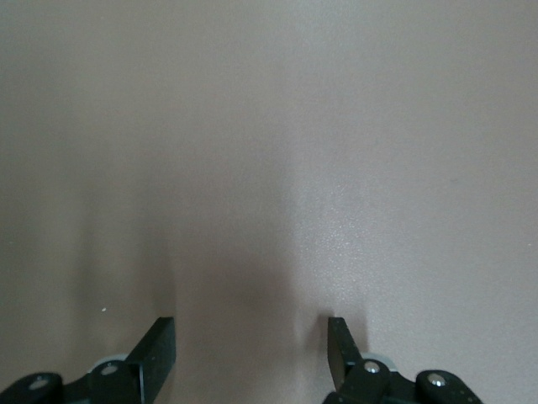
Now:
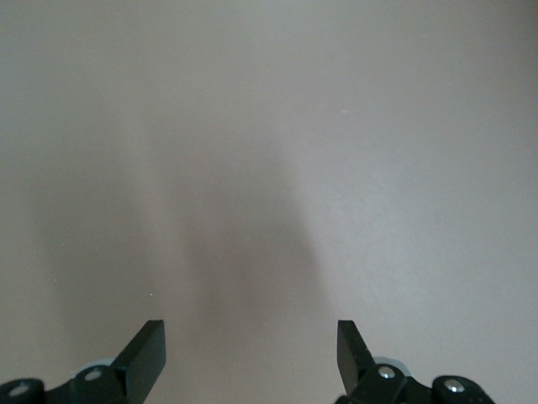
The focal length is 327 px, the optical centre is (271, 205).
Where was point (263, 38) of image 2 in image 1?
out of view
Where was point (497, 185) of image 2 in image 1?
out of view
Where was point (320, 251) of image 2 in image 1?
[487, 324]
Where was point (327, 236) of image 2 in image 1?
[506, 299]
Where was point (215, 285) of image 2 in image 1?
[250, 334]
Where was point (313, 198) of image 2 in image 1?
[495, 215]
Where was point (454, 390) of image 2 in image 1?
on the gripper
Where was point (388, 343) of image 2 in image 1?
out of view
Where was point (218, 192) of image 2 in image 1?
[310, 145]
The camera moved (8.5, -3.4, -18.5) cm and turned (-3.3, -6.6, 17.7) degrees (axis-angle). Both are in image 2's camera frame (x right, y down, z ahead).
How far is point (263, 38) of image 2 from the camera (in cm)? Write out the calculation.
Match in image 1: out of view, so can't triangulate
Depth by eye ≈ 35.1 cm
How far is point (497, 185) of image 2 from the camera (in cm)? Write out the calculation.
Match in image 1: out of view, so can't triangulate
Depth by eye ≈ 31.1 cm
